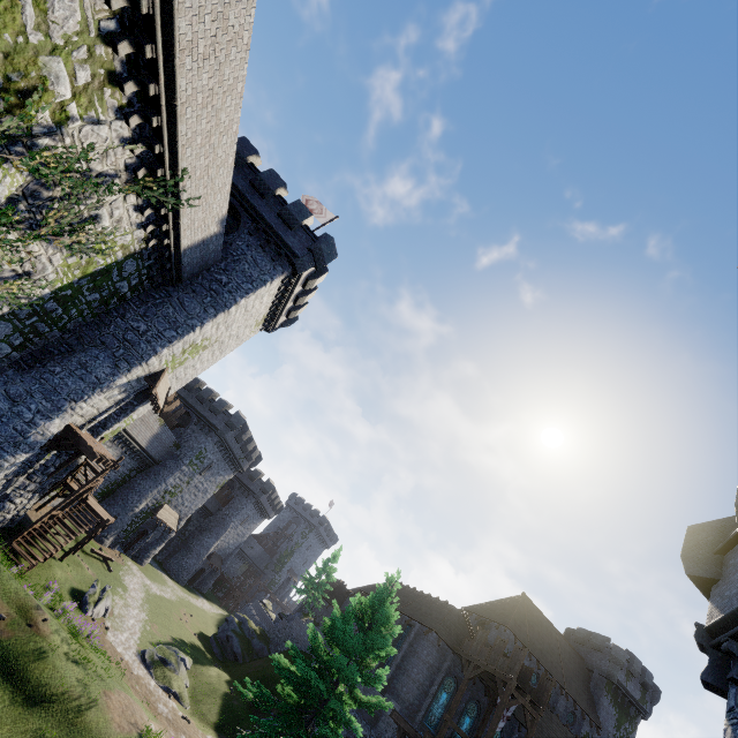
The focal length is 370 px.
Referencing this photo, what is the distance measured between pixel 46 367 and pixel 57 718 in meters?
12.9

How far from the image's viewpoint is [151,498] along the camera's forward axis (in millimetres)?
37719

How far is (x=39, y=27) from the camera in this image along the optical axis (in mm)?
7559

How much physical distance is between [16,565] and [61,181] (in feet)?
65.7

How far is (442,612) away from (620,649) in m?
25.8

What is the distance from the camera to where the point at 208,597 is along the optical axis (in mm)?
55750

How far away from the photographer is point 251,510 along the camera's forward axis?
5800 cm

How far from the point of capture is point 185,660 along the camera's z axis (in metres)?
24.4

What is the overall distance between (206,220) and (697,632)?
73.6 ft

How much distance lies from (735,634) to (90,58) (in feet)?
67.4

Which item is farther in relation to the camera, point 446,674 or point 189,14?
point 446,674

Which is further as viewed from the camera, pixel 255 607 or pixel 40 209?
pixel 255 607

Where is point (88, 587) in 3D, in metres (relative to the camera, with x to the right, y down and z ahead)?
(-18.50, 14.40, 24.31)

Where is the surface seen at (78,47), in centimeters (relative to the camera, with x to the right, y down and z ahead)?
(-655, -725, 834)

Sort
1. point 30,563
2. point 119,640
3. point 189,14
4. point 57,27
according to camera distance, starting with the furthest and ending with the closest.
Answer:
point 119,640, point 30,563, point 189,14, point 57,27

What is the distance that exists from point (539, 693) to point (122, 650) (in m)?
28.4

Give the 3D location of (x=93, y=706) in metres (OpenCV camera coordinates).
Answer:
(-10.39, 12.74, 13.94)

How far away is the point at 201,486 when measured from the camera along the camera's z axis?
4359 cm

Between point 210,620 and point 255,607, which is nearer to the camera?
point 210,620

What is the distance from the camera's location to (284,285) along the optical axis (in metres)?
24.3

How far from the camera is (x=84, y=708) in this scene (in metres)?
13.6

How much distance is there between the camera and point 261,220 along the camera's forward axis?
886 inches

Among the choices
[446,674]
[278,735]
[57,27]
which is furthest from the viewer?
[446,674]
